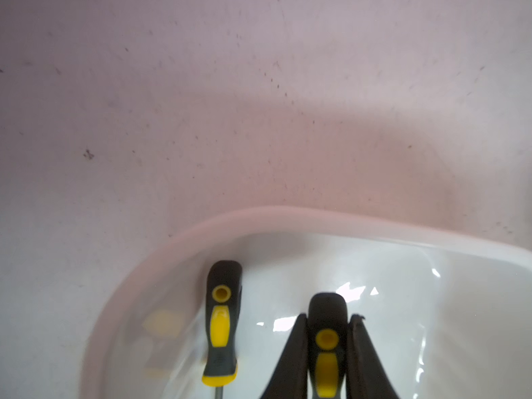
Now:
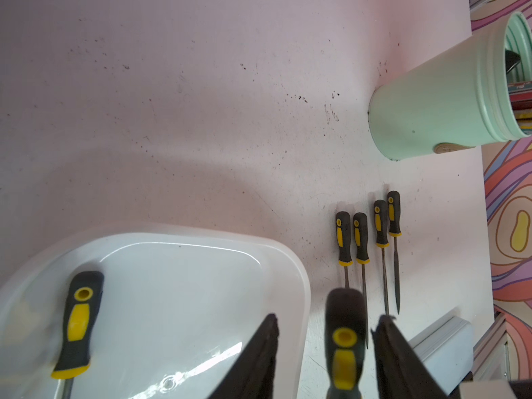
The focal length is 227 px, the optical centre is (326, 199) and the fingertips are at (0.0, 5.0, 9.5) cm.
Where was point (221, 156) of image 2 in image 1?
[380, 87]
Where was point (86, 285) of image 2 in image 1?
[223, 283]
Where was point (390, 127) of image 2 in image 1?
out of view
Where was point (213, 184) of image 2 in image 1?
[368, 136]
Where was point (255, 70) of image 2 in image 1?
out of view
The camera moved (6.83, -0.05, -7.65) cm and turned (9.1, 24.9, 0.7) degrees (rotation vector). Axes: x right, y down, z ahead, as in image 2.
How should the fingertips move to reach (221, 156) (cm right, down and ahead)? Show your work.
Same point in image 1: (380, 87)
Lens distortion: small
Corrected for the turn = (380, 87) rotated by (-9.1, -24.9, -0.7) degrees = (278, 130)
Shift in x = 278 − 221 = 57 px
Pixels from centre = 278 − 326 = -48 px
Depth = (focal length × move right − pixels from centre × move ahead) / shift = (227 × 6.83 − (-48) × (-7.65)) / 57 = (1550.41 − 367.2) / 57 = 1183.21 / 57 = 20.8 cm
Right of the camera ≈ -9.5 cm
Down from the camera ≈ -3.6 cm
From the fingertips = (right, down, depth) − fingertips = (-9.5, -3.6, 20.8) − (0.0, 5.0, 9.5) = (-9.5, -8.6, 11.3) cm
Would closing now pinch that exact spot? no
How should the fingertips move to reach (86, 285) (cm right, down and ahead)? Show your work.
Same point in image 1: (223, 283)
Lens distortion: small
Corrected for the turn = (223, 283) rotated by (-9.1, -24.9, -0.7) degrees = (41, 378)
Shift in y = 378 − 285 = 93 px
Pixels from centre = 378 − 199 = 179 px
Depth = (focal length × move down − pixels from centre × move ahead) / shift = (227 × (-0.05) − 179 × (-7.65)) / 93 = (-11.35 − (-1369.35)) / 93 = 1358 / 93 = 14.6 cm
Right of the camera ≈ -15.5 cm
Down from the camera ≈ 5.2 cm
From the fingertips = (right, down, depth) − fingertips = (-15.5, 5.2, 14.6) − (0.0, 5.0, 9.5) = (-15.5, 0.2, 5.1) cm
Would closing now pinch that exact spot? no
